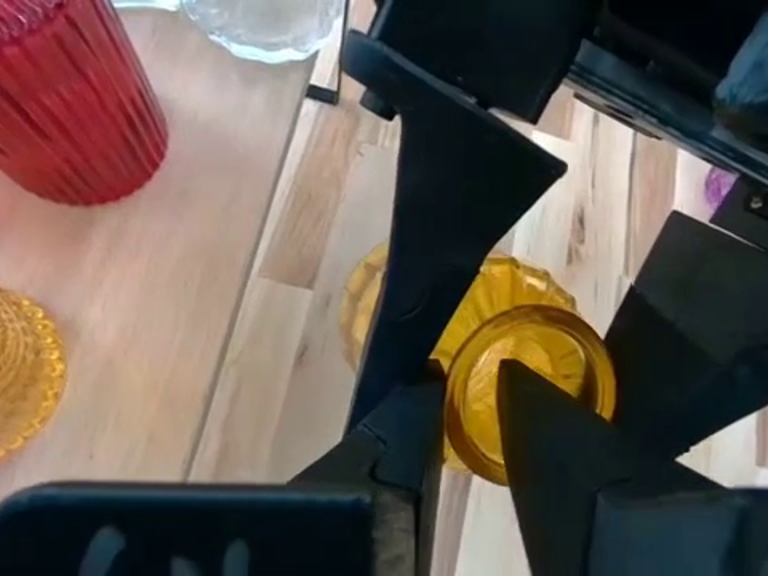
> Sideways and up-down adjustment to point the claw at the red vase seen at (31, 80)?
left 11.6 cm and up 6.2 cm
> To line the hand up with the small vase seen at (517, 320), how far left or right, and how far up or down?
right 0.7 cm and up 1.5 cm
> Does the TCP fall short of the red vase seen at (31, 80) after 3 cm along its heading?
yes
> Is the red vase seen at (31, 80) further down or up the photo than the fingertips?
up
